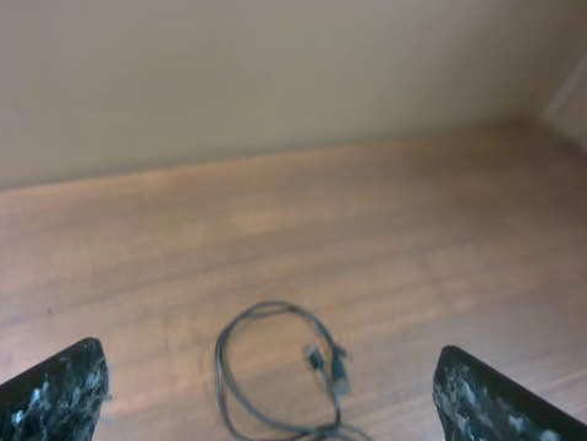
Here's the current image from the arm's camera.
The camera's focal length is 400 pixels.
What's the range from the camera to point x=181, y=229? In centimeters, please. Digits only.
57.5
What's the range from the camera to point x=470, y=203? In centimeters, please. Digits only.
71.0
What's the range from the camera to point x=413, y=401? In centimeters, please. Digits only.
44.6
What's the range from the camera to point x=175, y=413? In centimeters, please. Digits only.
40.0
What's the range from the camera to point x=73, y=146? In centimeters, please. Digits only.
58.5
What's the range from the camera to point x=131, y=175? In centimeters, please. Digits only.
64.1
